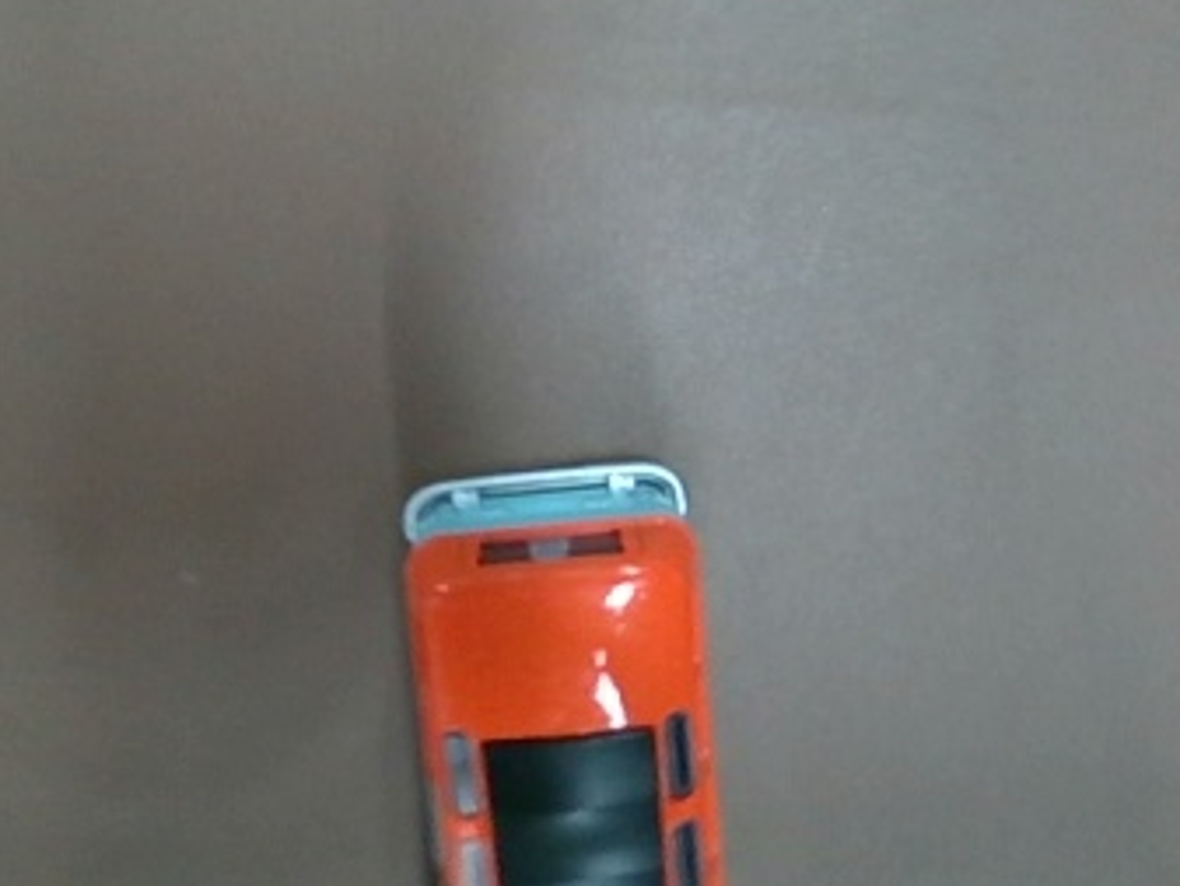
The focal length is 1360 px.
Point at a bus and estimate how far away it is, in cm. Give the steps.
Location: (575, 828)
Edge pixels: (432, 836), (715, 814)
Size in pixels = sqrt((715 - 432)^2 + (836 - 814)^2) = 284 px
True size: about 4.6 cm
Depth = focal length * true size / size in pixels = 1360 * 4.6 / 284 = 22.0 cm
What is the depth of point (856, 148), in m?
0.240
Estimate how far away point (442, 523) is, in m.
0.241
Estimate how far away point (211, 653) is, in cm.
25.4
